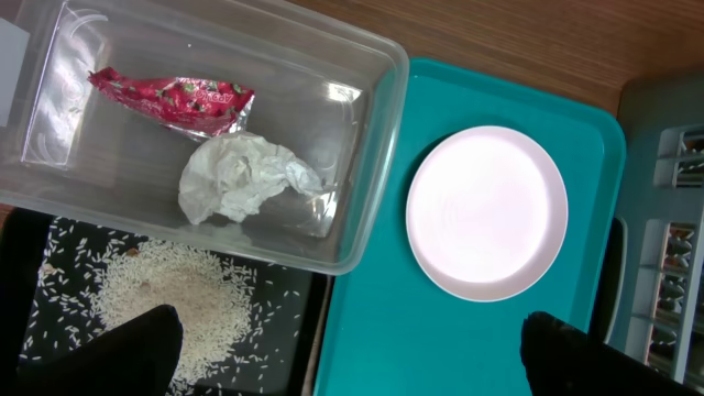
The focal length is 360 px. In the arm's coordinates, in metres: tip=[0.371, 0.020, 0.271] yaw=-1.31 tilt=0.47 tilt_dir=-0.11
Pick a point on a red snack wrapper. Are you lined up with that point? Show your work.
Red snack wrapper: pixel (199, 106)
Spot straight below the gripper: (303, 227)
Gap right in the picture ~ -0.097 m
Gap up in the picture ~ 0.114 m
Picture right, in the arm's axes = (cos(yaw), sin(yaw)) = (cos(-1.31), sin(-1.31)) = (0.258, -0.966)
Picture up, in the arm's axes = (-sin(yaw), cos(yaw)) = (0.966, 0.258)
Move = gap right * picture right + gap up * picture up = -0.097 * (0.258, -0.966) + 0.114 * (0.966, 0.258) = (0.085, 0.123) m
New position = tip + move = (0.371, 0.020) + (0.085, 0.123) = (0.456, 0.143) m
Length of the move = sqrt(0.085**2 + 0.123**2) = 0.150 m
Lined up (within 0.02 m)? 0.150 >= 0.02, so no
